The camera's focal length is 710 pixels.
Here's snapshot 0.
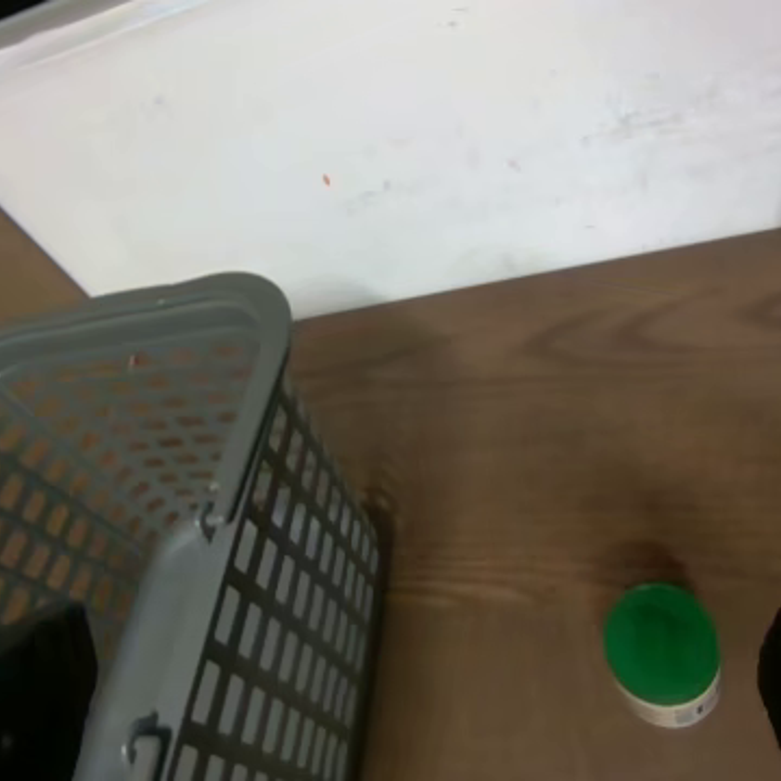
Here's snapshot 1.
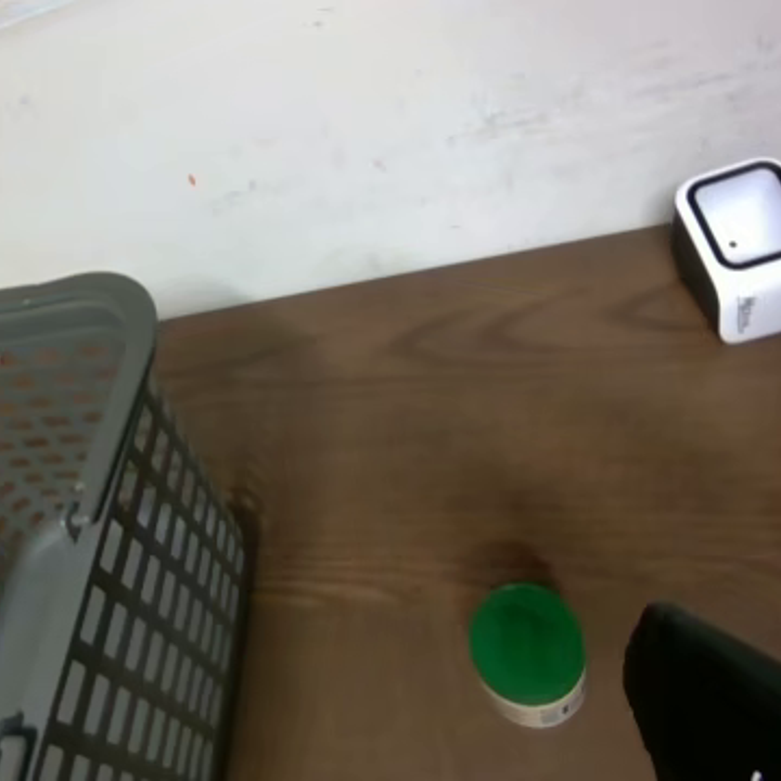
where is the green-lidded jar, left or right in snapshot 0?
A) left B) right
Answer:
B) right
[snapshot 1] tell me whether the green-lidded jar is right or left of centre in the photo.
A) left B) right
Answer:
B) right
